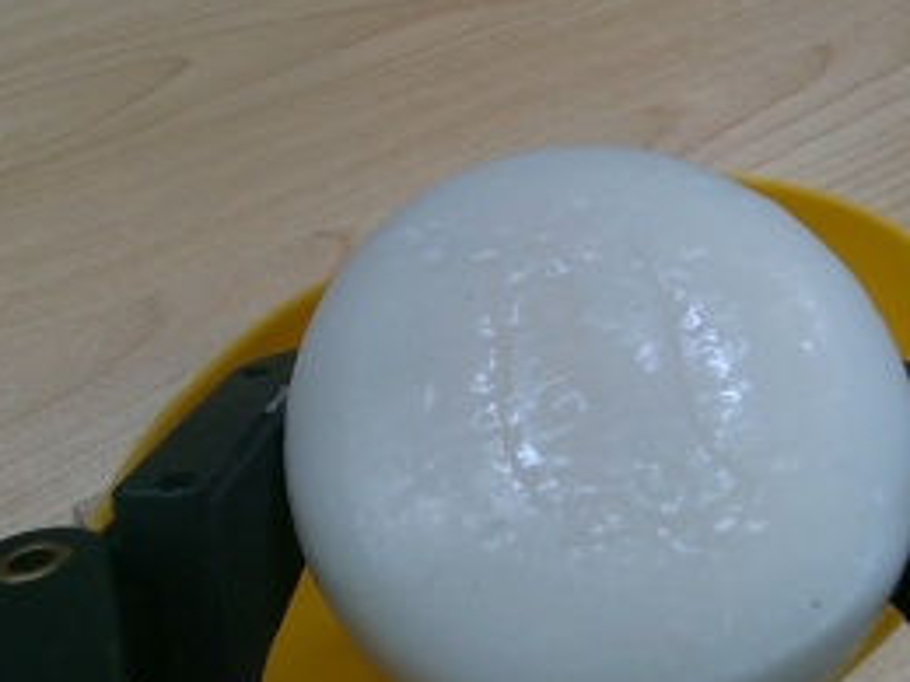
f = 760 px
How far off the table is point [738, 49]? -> About 0.0 cm
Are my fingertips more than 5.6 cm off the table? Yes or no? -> No
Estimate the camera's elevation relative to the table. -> About 15.0 cm
